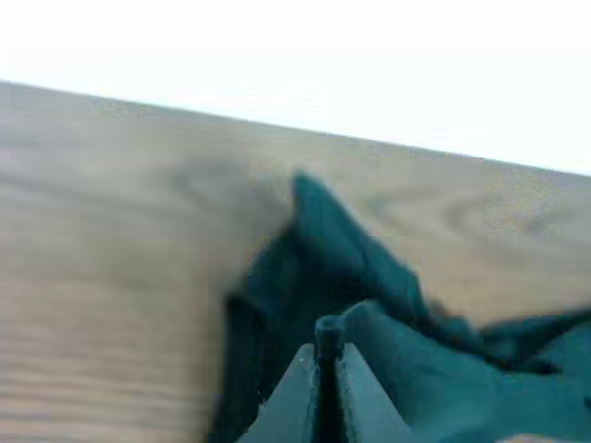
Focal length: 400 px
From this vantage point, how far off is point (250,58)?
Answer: 39.2 centimeters
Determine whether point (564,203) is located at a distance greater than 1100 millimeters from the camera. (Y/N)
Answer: N
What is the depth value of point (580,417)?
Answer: 32.8 centimeters
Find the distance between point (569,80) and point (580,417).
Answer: 33.4 centimeters
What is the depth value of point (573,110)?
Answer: 43.2 centimeters
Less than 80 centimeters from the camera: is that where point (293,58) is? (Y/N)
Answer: Y
